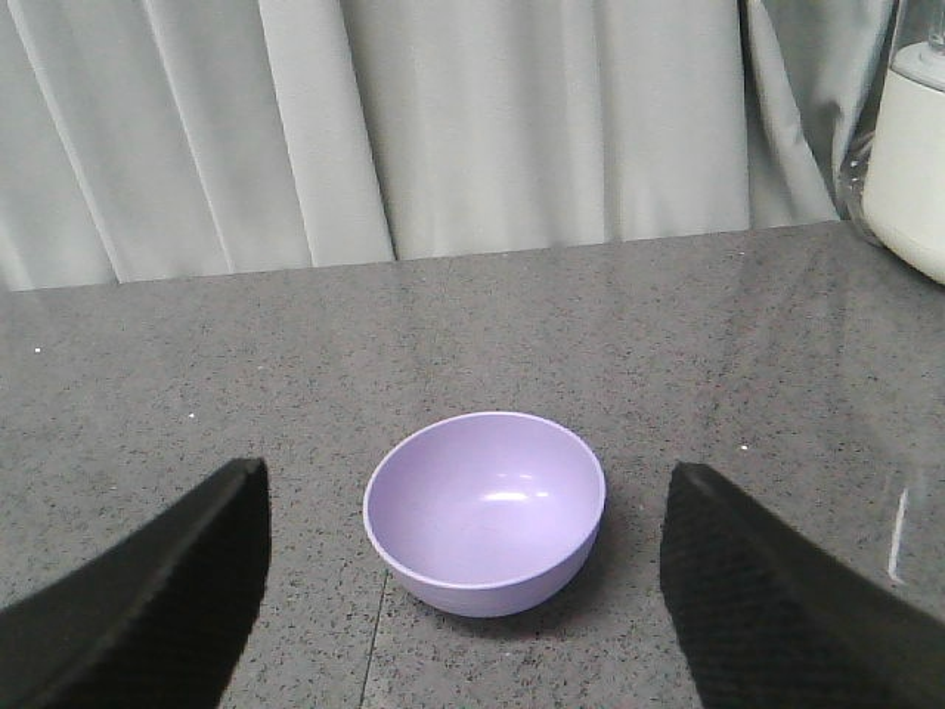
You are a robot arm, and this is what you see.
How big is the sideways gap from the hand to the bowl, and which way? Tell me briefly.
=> Best guess: 1 cm right.
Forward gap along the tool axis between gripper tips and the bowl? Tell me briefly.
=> Estimated 28 cm.
